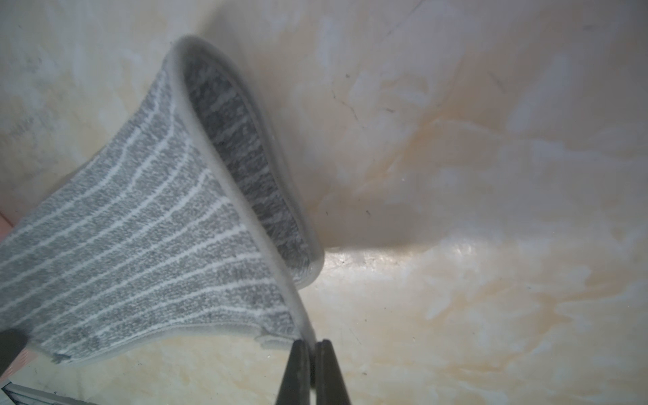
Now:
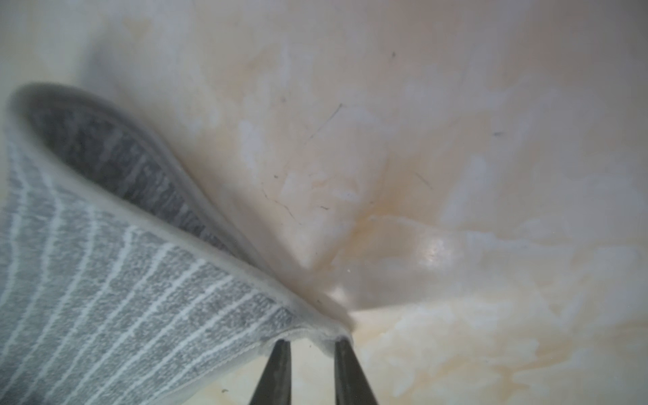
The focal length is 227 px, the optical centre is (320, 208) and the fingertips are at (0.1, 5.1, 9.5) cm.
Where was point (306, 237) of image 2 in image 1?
[366, 142]
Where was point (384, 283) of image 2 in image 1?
[436, 195]
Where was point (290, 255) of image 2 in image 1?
[348, 161]
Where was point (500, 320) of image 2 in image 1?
[552, 242]
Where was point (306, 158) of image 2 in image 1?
[380, 56]
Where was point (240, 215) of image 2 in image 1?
[306, 117]
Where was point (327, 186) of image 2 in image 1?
[396, 87]
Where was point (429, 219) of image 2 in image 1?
[494, 124]
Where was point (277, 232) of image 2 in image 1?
[338, 136]
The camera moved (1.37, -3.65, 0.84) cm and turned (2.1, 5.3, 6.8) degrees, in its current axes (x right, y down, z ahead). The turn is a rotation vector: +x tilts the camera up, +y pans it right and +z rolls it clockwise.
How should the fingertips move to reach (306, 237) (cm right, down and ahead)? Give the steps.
In image 1: (366, 142)
Lens distortion: small
With the camera's turn undone = (366, 142) rotated by (-2.1, -5.3, -6.8) degrees = (337, 148)
Shift in y = 148 - 237 = -89 px
Pixels from centre = 148 - 208 = -60 px
Depth = (focal length * move down - pixels from centre * move ahead) / shift = (227 * (-3.65) - (-60) * 0.84) / (-89) = (-828.55 - (-50.4)) / (-89) = -778.15 / (-89) = 8.7 cm
Right of the camera = (x - centre x) * depth / focal length = (306 - 320) * 8.7 / 227 = -0.5 cm
Down from the camera = (y - centre y) * depth / focal length = (237 - 208) * 8.7 / 227 = 1.1 cm
Offset = (right, down, depth) - fingertips = (-0.5, 1.1, 8.7) - (0.1, 5.1, 9.5) = (-0.6, -4.0, -0.8) cm
If I closed now, would that point be between the fingertips? no
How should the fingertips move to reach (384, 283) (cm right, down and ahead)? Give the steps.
In image 1: (436, 195)
Lens distortion: small
With the camera's turn undone = (436, 195) rotated by (-2.1, -5.3, -6.8) degrees = (409, 192)
Shift in y = 192 - 283 = -91 px
Pixels from centre = 192 - 208 = -16 px
Depth = (focal length * move down - pixels from centre * move ahead) / shift = (227 * (-3.65) - (-16) * 0.84) / (-91) = (-828.55 - (-13.44)) / (-91) = -815.11 / (-91) = 9.0 cm
Right of the camera: about 2.5 cm
Down from the camera: about 2.8 cm
Offset = (right, down, depth) - fingertips = (2.5, 2.8, 9.0) - (0.1, 5.1, 9.5) = (2.4, -2.3, -0.5) cm
If I closed now, would that point be between the fingertips? no
